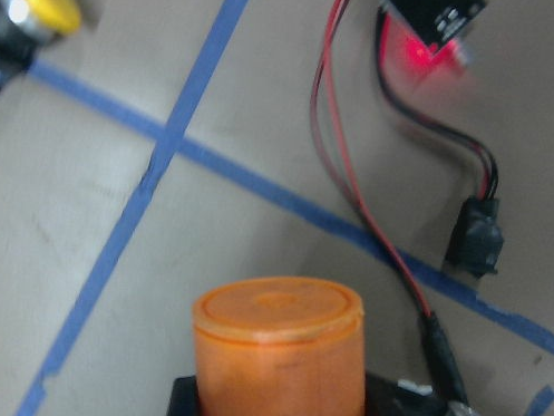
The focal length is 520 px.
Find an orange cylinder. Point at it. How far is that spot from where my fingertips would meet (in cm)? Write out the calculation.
Where the fingertips would meet: pixel (278, 406), depth ≈ 16.0 cm
Orange cylinder: pixel (278, 339), depth ≈ 12.7 cm
Forward = object depth − fingertip depth = 12.7 − 16.0 = -3.3 cm
Right of the fingertips ≈ -0.3 cm
Down from the fingertips ≈ -2.9 cm
Straight-line distance = √(forward² + right² + down²) = √((-3.3)² + (-0.3)² + (-2.9)²) = 4.4 cm
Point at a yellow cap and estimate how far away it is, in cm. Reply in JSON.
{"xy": [52, 5], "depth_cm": 24.8}
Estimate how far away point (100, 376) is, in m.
0.291
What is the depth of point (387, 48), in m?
0.254
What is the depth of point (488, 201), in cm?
25.9
